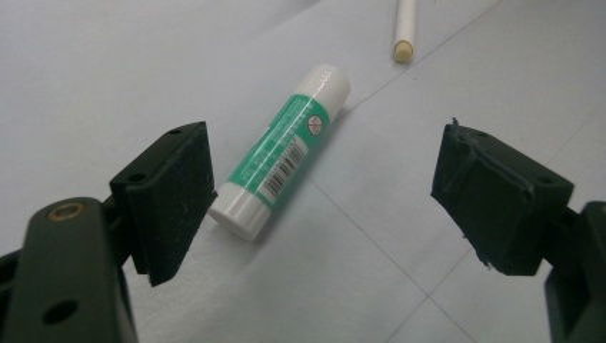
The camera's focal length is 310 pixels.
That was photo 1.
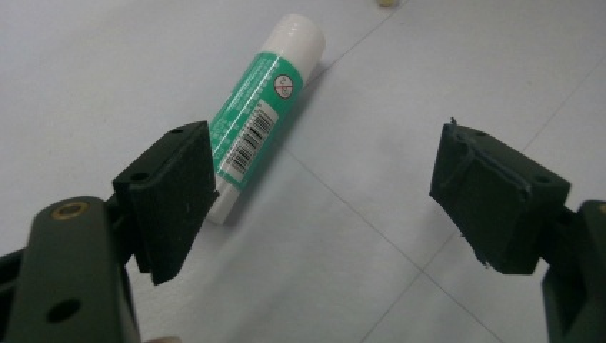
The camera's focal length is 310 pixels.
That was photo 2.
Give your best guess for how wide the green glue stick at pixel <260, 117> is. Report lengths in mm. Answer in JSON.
{"estimate_mm": 23}
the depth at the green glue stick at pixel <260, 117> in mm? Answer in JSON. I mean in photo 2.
{"estimate_mm": 123}
